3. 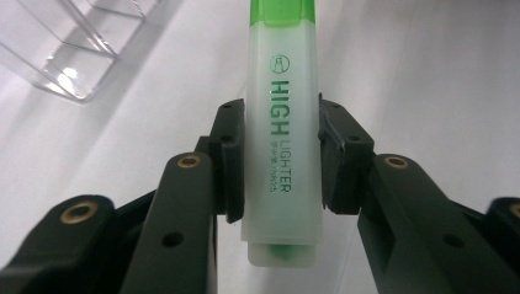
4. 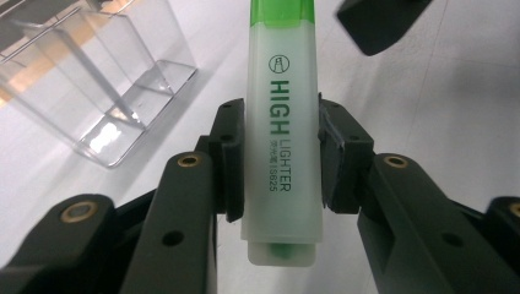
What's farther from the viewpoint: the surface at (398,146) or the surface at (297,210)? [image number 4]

The surface at (398,146).

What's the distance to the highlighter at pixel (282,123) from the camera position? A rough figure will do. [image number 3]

0.08 m.

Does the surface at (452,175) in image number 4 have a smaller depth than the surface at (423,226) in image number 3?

No.

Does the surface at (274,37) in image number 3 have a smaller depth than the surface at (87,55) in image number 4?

Yes.

